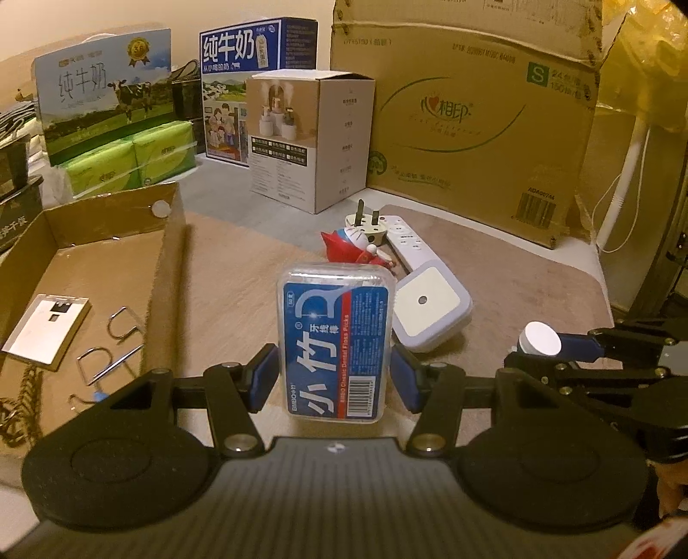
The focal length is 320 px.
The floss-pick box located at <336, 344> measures 5.2 centimetres across.
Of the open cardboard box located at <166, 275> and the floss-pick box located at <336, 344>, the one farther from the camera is the open cardboard box.
